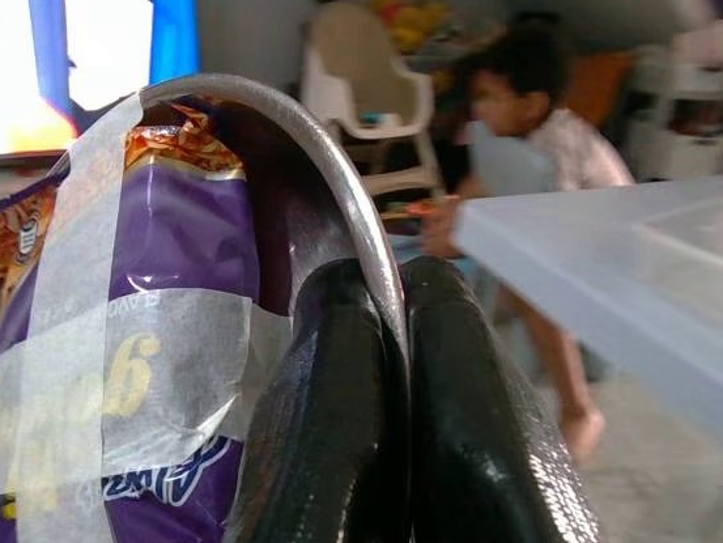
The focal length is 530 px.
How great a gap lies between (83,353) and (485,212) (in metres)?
0.48

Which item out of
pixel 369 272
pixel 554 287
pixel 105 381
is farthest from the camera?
pixel 554 287

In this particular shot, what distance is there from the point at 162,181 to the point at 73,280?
3.2 cm

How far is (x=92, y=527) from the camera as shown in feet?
0.34

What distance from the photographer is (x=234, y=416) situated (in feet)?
0.34

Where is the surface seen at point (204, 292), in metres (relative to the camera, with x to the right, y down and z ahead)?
(-0.034, 0.004, 0.112)

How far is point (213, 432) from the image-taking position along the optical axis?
0.333 feet

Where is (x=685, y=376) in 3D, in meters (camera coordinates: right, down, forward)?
(0.207, 0.067, 0.350)

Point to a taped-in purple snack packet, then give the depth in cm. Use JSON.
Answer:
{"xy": [141, 372], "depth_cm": 10.5}

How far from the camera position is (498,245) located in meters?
0.50

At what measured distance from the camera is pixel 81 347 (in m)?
0.11

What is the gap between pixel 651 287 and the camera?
0.44m

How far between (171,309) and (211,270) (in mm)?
12

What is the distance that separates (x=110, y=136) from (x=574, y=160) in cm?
115.2

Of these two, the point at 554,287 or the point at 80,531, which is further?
the point at 554,287

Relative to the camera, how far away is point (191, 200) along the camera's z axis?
0.394ft

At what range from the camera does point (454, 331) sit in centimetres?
7.0

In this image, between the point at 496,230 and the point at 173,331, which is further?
the point at 496,230
